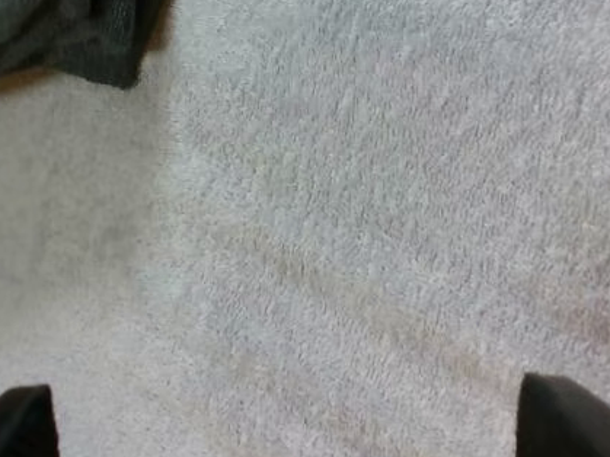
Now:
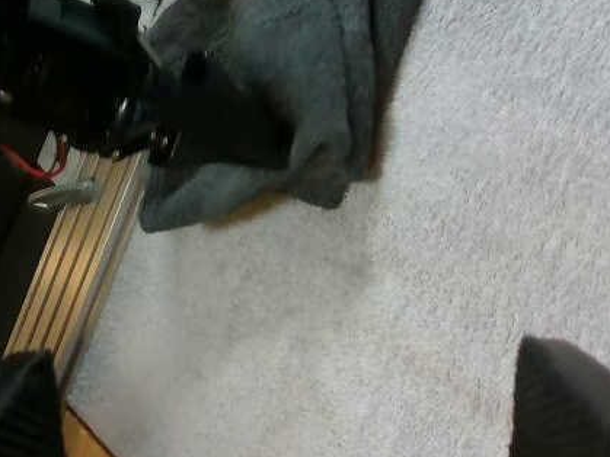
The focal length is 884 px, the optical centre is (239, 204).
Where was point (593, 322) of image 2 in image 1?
[385, 174]
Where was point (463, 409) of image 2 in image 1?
[271, 276]
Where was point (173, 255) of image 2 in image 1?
out of view
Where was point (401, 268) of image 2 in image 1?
[205, 143]
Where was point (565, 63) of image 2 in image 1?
out of view
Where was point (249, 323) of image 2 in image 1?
[60, 218]
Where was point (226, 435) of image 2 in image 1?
[45, 335]
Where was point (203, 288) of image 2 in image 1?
[10, 188]
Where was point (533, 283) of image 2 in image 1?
[330, 142]
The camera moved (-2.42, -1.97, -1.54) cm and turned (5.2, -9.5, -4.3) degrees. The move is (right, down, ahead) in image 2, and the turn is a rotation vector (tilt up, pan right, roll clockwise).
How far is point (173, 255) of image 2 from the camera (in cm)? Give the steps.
Same point in image 1: out of view, so can't triangulate
Depth by eye ≈ 56.2 cm
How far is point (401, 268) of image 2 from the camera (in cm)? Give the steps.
Same point in image 1: (205, 143)
Lens distortion: small
With the camera's turn undone = (205, 143) rotated by (-5.2, 9.5, 4.3) degrees = (354, 226)
Shift in x = 354 - 401 = -47 px
Pixels from centre = 354 - 239 = 115 px
Depth = (focal length * move right - pixels from centre * move ahead) / shift = (884 * (-2.42) - 115 * (-1.54)) / (-47) = (-2139.28 - (-177.1)) / (-47) = -1962.18 / (-47) = 41.7 cm
